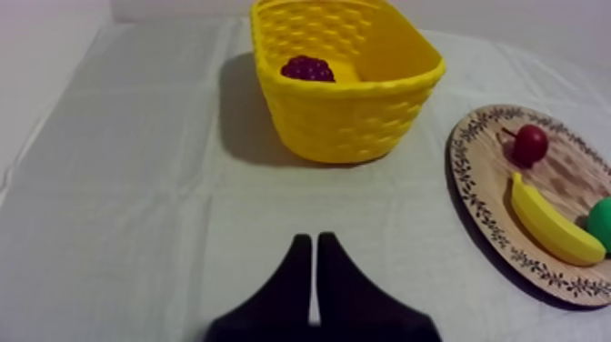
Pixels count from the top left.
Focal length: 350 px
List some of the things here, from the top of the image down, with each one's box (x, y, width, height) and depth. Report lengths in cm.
- yellow basket: [251, 0, 194, 163]; 45.2 cm
- purple berry: [281, 55, 55, 27]; 40.9 cm
- brown patterned plate: [449, 106, 162, 201]; 39.6 cm
- red cherry: [513, 125, 35, 42]; 37.8 cm
- yellow banana: [511, 173, 95, 94]; 29.5 cm
- green round fruit: [587, 197, 24, 56]; 30.1 cm

